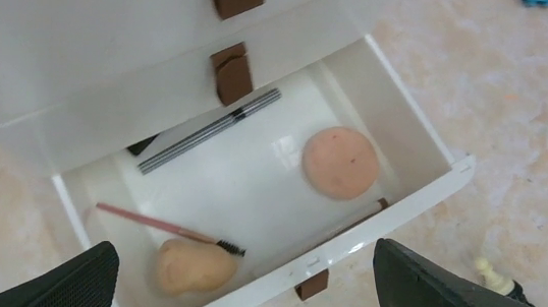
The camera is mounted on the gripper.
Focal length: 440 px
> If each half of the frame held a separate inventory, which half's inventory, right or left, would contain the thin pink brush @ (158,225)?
left
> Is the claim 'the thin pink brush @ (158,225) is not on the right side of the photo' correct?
yes
